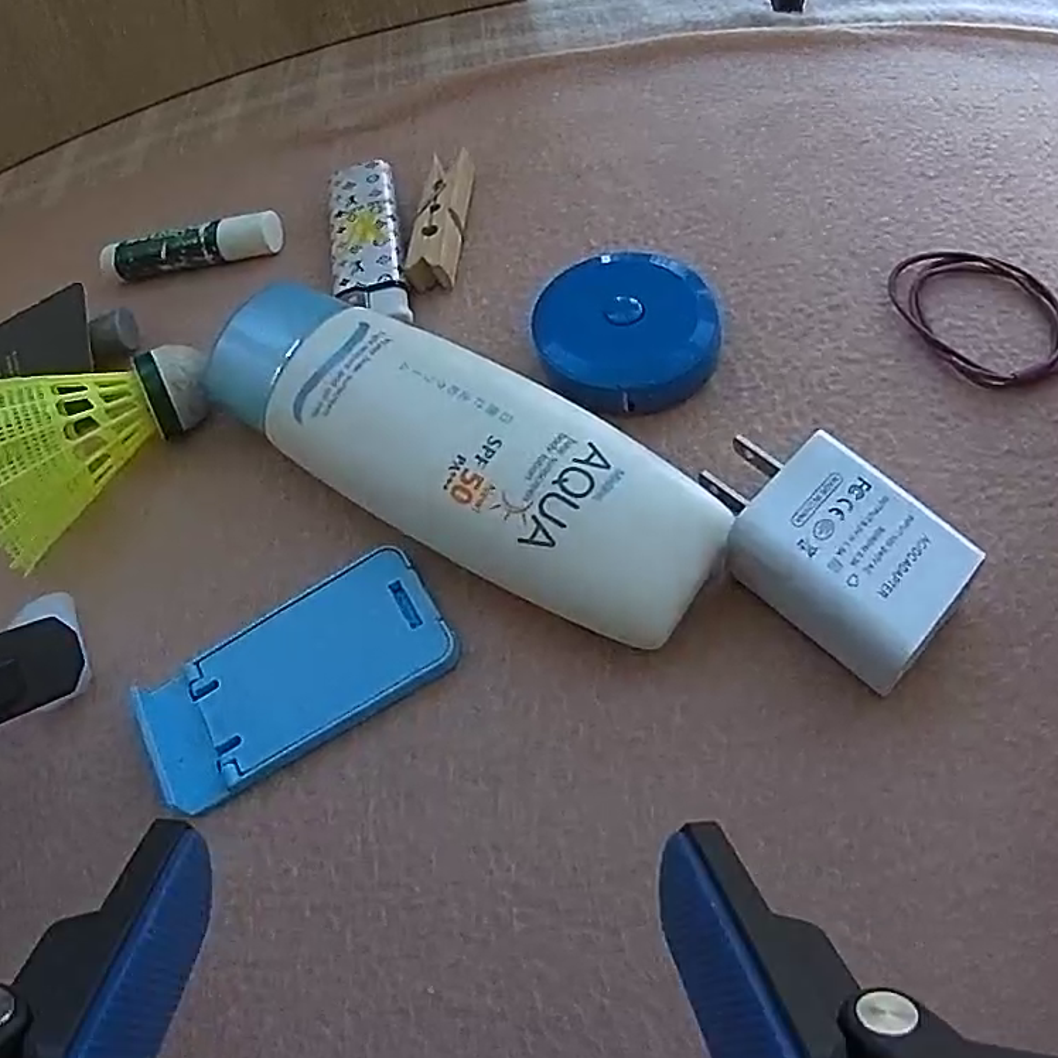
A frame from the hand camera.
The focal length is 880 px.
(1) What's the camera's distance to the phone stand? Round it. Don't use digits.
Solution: Eight inches
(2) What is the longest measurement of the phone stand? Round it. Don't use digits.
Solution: Three inches
